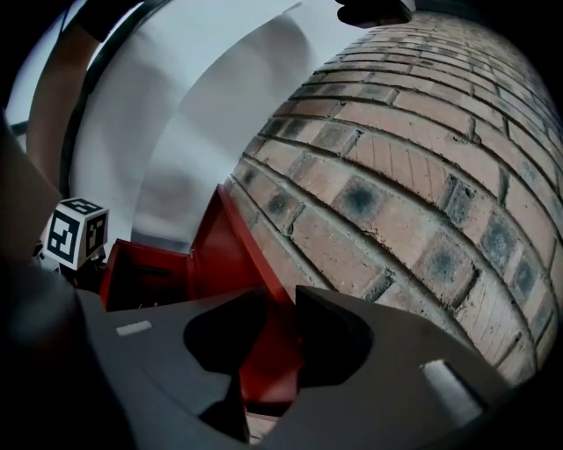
**Question:** Estimate the distance from the camera to the brick wall at column 396, row 176. Answer in inches. Number only. Not visible? Then just say absent.
**Answer:** 4.1

**Question:** Is the spot at column 354, row 174 less than 9 in out from the lens?
**Answer:** Yep.

**Question:** How far away from the viewer does the spot at column 376, row 166 sit? Answer in inches. Number only.
**Answer:** 4.6

